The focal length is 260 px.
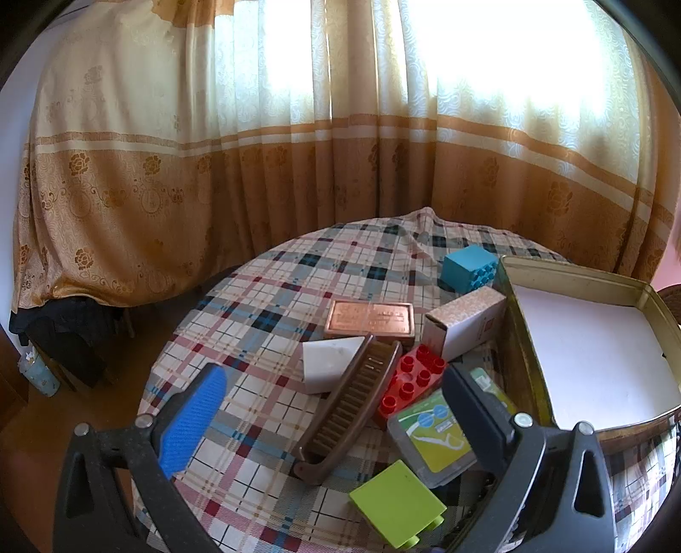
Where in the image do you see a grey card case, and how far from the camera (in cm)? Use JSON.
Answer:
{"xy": [434, 438], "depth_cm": 11.7}

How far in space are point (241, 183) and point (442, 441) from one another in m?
1.169

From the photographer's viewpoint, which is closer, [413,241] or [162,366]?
[162,366]

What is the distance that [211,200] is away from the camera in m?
1.060

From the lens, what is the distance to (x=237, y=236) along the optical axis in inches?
46.91

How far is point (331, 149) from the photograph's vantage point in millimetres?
683

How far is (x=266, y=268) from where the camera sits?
29.7 cm

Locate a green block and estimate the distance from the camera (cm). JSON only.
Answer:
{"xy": [396, 506], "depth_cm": 8.6}

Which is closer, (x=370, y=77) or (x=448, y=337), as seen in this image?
(x=448, y=337)

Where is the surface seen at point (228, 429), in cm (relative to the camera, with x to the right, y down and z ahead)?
(-6.8, 9.1, 14.3)

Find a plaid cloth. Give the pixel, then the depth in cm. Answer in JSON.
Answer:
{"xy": [264, 298], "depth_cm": 25.5}

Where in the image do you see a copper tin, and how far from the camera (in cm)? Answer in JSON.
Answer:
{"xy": [370, 319], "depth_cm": 21.0}

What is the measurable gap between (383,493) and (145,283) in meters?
1.070

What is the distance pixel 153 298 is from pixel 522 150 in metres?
1.279

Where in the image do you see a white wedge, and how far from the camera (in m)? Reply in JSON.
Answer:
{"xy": [330, 362], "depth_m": 0.172}

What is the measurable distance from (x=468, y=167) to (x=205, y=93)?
1120mm

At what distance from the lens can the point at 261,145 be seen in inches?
31.97

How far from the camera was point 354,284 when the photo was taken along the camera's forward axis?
27.7cm

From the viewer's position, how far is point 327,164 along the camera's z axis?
71.0cm

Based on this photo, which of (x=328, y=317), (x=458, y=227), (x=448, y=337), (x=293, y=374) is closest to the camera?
(x=448, y=337)

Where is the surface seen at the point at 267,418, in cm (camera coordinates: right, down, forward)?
(-4.3, 8.4, 15.5)

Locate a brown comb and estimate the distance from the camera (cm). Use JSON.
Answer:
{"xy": [349, 404], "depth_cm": 13.7}

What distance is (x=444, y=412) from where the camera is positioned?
0.129 metres
